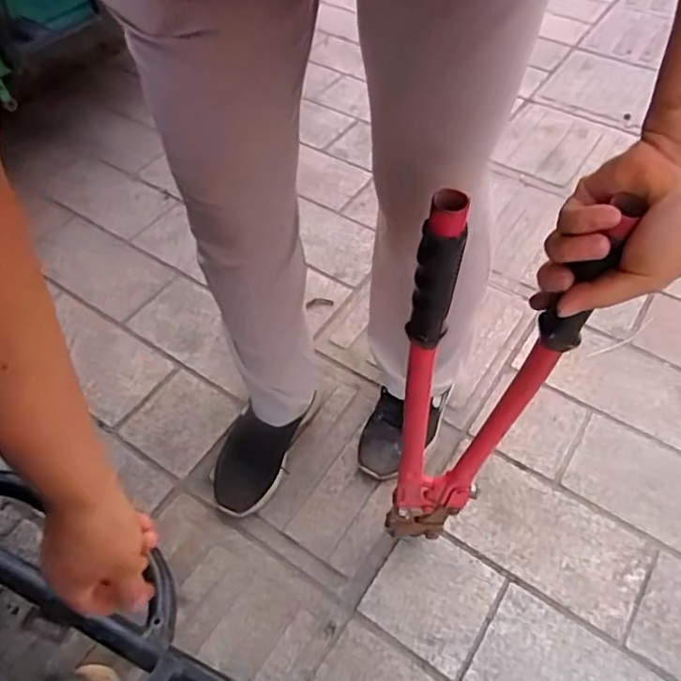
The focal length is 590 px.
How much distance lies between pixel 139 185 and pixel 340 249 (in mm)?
503

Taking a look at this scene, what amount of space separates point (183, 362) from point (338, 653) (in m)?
0.529

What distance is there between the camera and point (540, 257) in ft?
3.970

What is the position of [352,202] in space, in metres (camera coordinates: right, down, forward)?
(0.025, -0.298, 1.264)

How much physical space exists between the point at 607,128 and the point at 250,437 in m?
1.149

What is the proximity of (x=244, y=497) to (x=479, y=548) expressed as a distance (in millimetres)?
342

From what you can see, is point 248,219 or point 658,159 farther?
point 248,219

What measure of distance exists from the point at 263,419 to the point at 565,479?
0.460 meters

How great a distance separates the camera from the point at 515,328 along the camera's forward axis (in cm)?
105.4

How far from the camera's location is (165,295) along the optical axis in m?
1.113

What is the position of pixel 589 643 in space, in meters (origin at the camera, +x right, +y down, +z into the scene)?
(0.316, 0.385, 0.744)

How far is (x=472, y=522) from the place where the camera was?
0.846 meters

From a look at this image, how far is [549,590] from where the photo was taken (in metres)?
0.786

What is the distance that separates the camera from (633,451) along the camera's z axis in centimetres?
90.5

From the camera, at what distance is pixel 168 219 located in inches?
49.46

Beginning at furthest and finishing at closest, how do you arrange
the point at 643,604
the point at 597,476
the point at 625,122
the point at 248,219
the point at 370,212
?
the point at 625,122 > the point at 370,212 > the point at 597,476 > the point at 643,604 > the point at 248,219

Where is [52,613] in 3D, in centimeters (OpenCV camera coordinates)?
(-26.8, 25.4, 54.5)

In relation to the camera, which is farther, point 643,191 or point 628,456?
point 628,456

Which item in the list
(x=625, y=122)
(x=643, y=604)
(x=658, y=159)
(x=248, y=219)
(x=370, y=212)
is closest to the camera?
(x=658, y=159)

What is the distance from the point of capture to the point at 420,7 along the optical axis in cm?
45.9

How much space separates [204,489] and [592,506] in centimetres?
57.4

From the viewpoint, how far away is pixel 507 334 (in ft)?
3.454

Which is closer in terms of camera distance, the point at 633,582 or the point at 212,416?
the point at 633,582
